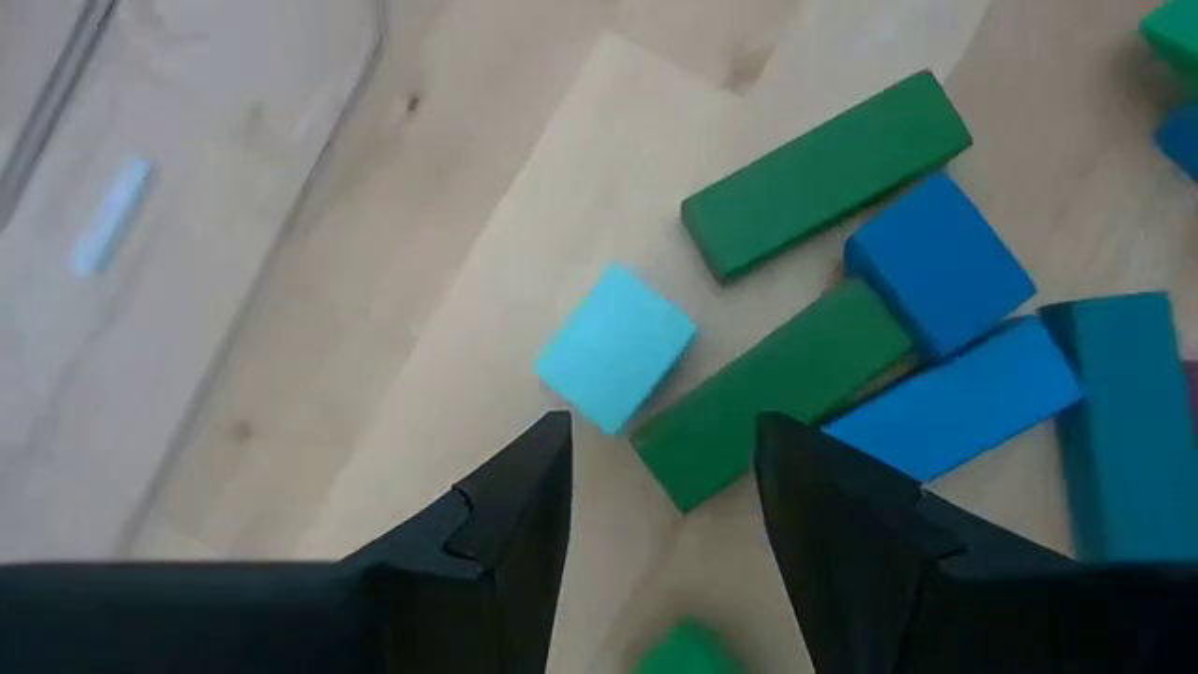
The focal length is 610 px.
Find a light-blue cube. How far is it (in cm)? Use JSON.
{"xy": [614, 347], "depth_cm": 15.7}
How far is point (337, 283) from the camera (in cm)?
18.2
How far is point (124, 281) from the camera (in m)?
0.19
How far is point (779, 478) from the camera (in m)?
0.09
